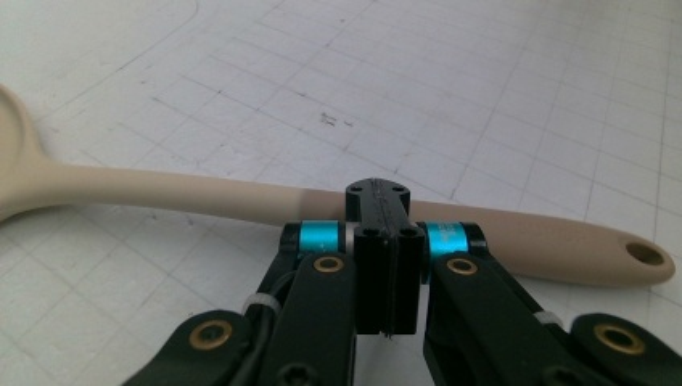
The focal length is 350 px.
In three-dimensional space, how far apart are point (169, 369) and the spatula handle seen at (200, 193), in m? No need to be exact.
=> 0.06
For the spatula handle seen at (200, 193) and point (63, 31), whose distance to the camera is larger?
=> point (63, 31)
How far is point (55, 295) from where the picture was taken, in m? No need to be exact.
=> 0.11
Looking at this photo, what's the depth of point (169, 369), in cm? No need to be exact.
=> 5
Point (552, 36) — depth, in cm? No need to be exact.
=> 20
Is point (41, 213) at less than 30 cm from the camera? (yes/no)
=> yes
